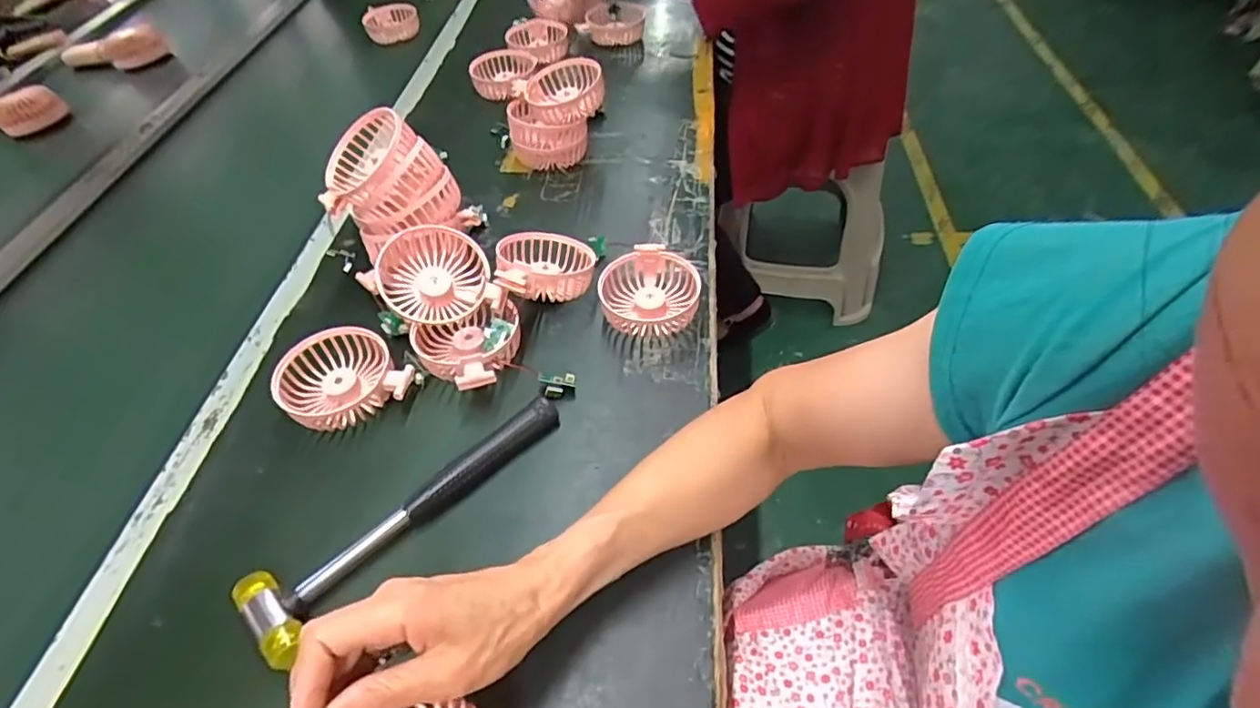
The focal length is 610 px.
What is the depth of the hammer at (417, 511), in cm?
43.6
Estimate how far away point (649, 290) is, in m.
0.540
